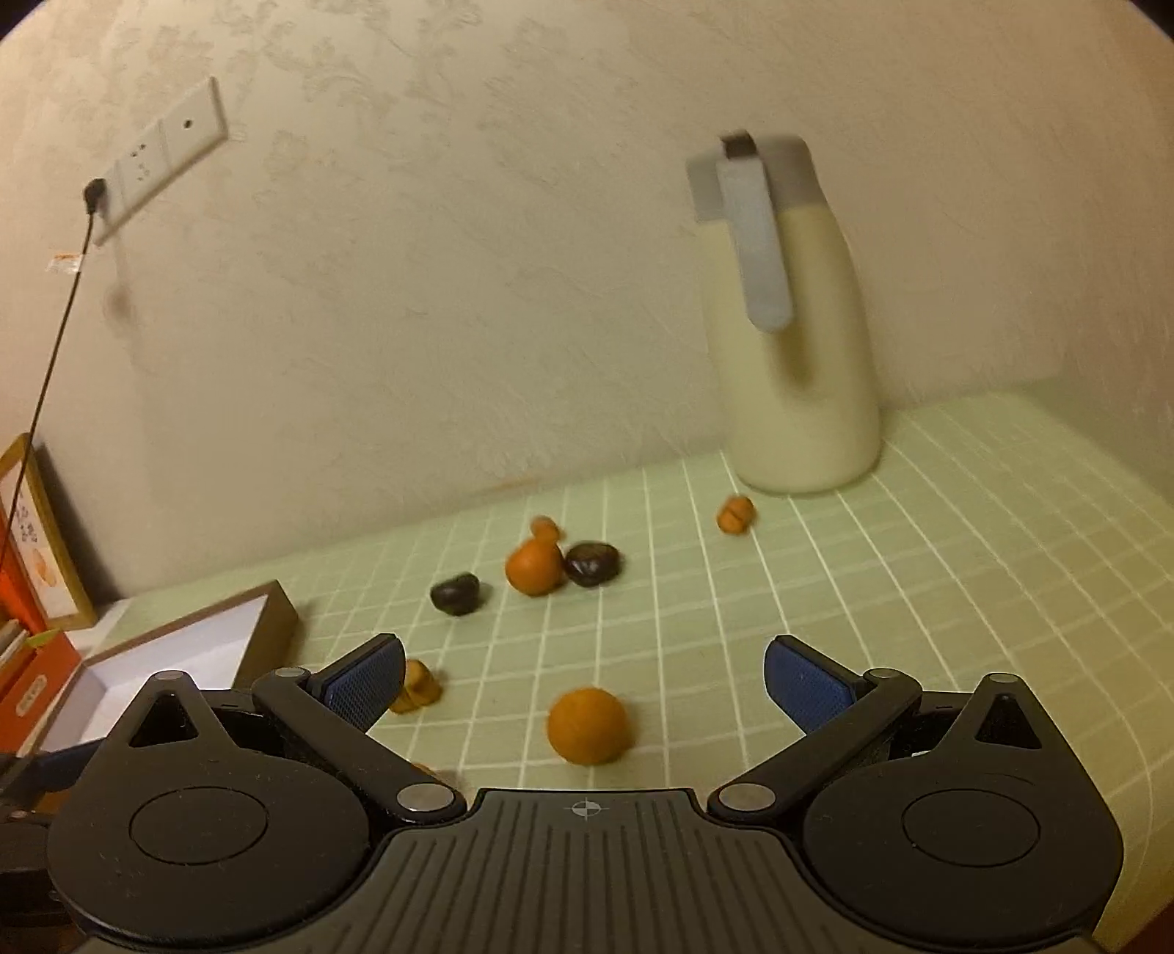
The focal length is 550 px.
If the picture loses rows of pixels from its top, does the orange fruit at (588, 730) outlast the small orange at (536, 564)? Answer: Yes
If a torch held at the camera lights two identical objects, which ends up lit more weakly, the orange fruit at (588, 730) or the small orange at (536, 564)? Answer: The small orange
